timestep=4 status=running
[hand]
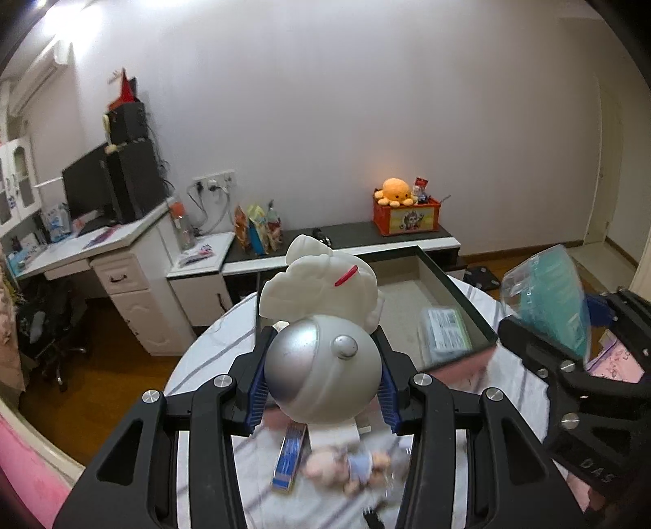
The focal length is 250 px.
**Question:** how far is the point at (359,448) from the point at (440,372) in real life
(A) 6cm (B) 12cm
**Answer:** B

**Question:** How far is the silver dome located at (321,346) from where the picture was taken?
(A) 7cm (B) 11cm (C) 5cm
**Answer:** A

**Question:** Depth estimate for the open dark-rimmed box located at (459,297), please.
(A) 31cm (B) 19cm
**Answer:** A

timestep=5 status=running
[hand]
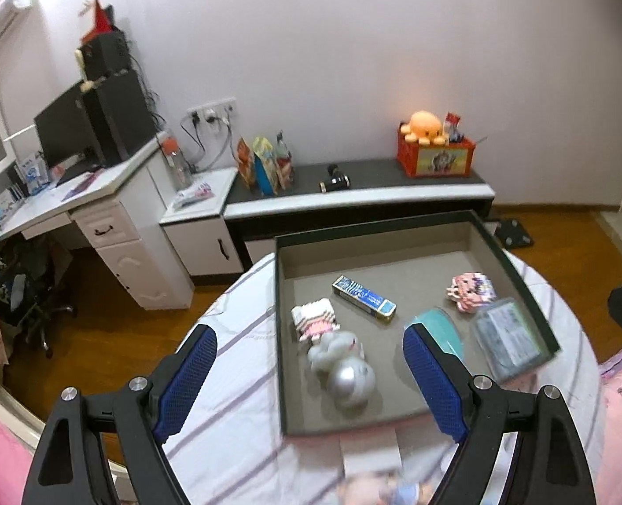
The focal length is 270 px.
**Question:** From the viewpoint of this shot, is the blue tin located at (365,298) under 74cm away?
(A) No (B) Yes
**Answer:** B

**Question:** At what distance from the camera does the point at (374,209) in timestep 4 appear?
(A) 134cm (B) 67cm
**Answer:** A

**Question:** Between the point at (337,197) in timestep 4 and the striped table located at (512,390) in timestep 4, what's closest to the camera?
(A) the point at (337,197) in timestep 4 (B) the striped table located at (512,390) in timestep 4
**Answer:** B

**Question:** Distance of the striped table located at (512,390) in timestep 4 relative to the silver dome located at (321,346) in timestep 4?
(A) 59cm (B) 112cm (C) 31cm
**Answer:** C

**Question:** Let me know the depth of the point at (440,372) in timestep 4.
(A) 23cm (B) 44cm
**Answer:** A

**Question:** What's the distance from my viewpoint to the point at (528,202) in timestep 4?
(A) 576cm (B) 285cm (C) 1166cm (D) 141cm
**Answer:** D

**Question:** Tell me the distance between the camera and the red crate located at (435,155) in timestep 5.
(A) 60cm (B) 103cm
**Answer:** B

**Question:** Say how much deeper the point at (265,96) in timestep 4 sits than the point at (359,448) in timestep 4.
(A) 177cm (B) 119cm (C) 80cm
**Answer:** C

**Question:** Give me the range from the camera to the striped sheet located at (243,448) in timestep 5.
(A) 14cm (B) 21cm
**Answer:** B

